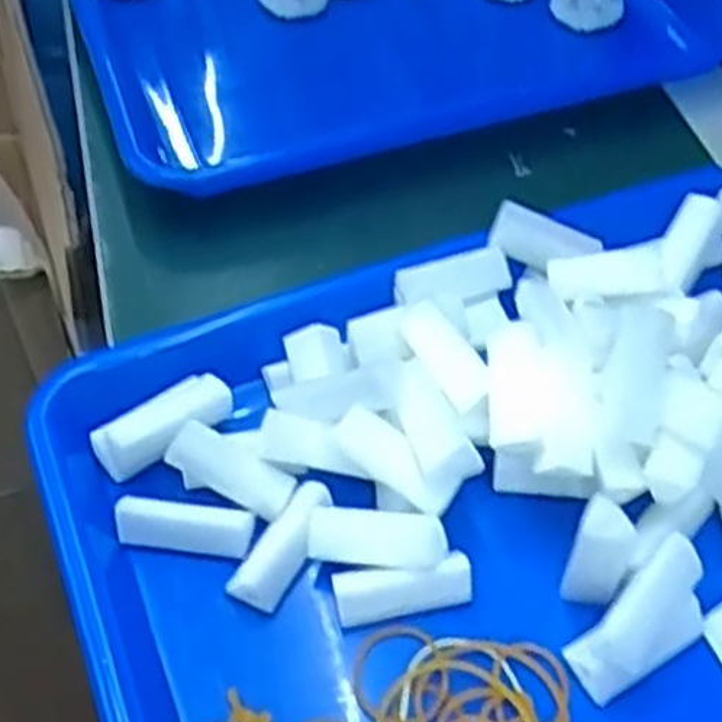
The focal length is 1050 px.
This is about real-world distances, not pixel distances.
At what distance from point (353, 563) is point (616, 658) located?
9.2 centimetres

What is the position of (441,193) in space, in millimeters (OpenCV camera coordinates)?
(39, -82, 514)

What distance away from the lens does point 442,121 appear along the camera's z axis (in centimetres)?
51.9

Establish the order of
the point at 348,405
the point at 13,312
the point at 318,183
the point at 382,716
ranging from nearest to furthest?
the point at 382,716 < the point at 348,405 < the point at 318,183 < the point at 13,312

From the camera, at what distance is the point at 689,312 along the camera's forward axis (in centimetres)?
40.7

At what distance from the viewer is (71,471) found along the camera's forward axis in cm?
38.9

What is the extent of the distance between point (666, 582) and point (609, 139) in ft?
0.871

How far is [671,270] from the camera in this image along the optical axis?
0.438 metres

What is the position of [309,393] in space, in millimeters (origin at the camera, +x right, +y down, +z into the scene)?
(-18, 12, 376)

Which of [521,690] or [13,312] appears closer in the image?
[521,690]

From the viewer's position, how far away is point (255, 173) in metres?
0.491

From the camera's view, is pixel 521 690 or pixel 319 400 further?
pixel 319 400

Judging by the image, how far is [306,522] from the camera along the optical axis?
1.181ft

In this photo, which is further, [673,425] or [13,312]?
[13,312]

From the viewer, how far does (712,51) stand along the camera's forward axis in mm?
536

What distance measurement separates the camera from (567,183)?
0.518 meters

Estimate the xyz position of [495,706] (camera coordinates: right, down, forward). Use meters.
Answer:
(0.042, 0.109, 0.330)

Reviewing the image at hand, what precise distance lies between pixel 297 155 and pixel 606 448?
0.223 metres

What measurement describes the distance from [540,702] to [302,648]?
8.1cm

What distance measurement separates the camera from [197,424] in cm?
37.7

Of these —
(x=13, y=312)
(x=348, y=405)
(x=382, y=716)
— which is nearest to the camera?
(x=382, y=716)

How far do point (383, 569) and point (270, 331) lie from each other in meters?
0.106

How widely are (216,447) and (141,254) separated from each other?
14.8 centimetres
